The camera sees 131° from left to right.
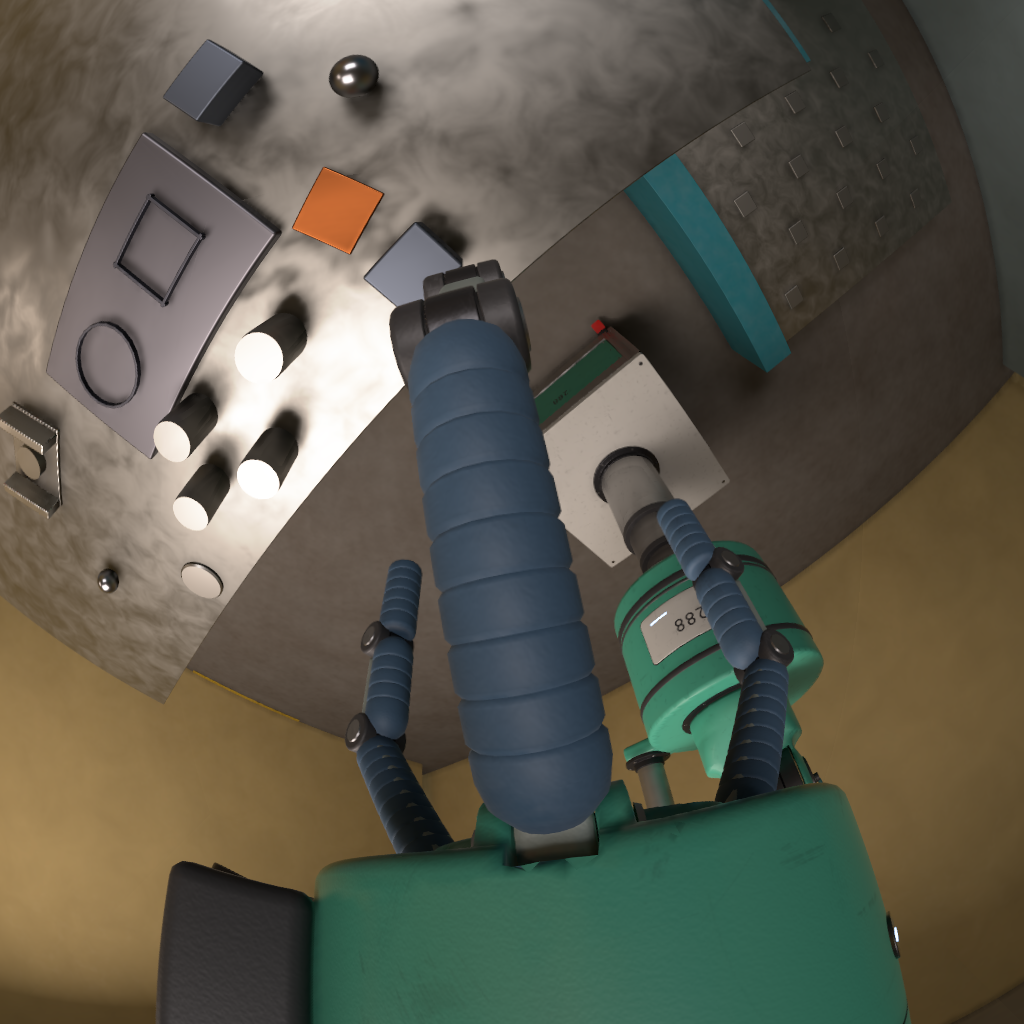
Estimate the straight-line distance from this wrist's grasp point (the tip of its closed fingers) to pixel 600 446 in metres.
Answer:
1.02

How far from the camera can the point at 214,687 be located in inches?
88.23

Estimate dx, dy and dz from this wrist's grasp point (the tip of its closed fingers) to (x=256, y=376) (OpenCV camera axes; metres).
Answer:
(-0.245, -0.113, 0.186)

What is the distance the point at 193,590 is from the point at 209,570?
0.07 meters

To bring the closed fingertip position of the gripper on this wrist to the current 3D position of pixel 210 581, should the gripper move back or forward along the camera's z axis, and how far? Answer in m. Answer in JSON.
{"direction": "forward", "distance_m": 0.422}

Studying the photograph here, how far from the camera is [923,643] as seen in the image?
1.41 metres

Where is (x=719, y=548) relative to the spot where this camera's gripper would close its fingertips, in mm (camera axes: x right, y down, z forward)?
(77, 29, -14)

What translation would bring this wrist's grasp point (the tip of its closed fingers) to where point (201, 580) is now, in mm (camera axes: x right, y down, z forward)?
(-504, 125, 419)

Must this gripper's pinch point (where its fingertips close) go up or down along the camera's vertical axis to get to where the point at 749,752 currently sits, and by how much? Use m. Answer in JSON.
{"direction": "down", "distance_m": 0.076}

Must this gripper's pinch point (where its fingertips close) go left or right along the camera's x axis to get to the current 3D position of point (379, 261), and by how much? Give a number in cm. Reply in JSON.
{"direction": "left", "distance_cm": 11.9}

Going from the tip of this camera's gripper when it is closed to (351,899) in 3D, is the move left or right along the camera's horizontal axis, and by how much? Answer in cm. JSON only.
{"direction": "left", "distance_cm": 2.3}

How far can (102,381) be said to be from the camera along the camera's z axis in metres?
0.37

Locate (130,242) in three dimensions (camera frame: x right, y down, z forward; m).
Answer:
(-0.402, -0.284, 0.285)

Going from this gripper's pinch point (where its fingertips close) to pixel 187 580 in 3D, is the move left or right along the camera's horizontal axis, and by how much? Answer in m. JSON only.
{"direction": "left", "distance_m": 0.535}

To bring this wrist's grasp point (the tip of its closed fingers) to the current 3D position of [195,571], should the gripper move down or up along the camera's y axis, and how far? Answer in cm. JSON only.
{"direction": "down", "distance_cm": 10.9}

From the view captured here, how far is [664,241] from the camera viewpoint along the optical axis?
3.560ft

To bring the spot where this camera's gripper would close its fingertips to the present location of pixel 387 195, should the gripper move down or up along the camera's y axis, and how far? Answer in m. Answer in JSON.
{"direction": "up", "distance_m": 0.284}

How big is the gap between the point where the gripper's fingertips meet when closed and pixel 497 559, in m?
0.13

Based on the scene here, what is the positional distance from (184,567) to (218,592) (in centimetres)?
7.1

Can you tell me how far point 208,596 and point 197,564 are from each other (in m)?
0.07
